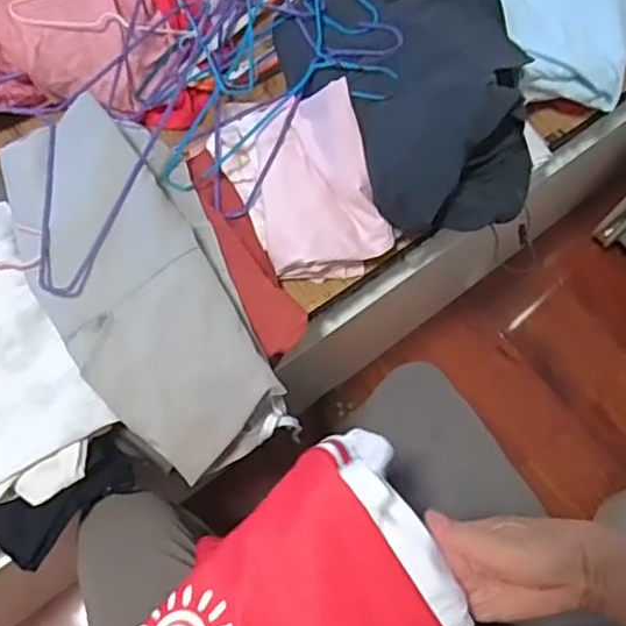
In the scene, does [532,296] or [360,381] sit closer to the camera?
[360,381]

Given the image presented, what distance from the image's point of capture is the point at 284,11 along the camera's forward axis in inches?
31.93

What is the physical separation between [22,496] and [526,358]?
0.843 meters

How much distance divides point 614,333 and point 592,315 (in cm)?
4.8

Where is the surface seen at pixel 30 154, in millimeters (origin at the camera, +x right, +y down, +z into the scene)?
(-276, -155, 664)

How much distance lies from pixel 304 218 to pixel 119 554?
0.367 meters

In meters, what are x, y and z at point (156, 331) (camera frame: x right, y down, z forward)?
(-0.134, 0.016, 0.582)

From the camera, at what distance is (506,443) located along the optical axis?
1102 millimetres

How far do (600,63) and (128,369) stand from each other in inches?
24.25

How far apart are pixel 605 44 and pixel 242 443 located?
23.63 inches

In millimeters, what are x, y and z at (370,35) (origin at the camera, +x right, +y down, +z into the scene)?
(63, -308, 781)

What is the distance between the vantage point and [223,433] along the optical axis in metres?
0.600

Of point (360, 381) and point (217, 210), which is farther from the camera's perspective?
point (360, 381)

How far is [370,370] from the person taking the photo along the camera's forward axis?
3.713 feet

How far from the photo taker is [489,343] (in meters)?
1.170

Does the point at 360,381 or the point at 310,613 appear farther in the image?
the point at 360,381

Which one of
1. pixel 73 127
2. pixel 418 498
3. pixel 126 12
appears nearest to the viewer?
pixel 418 498

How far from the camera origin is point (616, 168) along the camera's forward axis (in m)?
1.242

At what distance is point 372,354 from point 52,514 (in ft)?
1.955

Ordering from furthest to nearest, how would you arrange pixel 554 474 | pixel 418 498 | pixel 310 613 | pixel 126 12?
pixel 554 474 → pixel 126 12 → pixel 418 498 → pixel 310 613

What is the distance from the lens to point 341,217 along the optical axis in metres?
0.725

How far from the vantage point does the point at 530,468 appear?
42.72 inches

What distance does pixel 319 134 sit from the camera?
734 millimetres
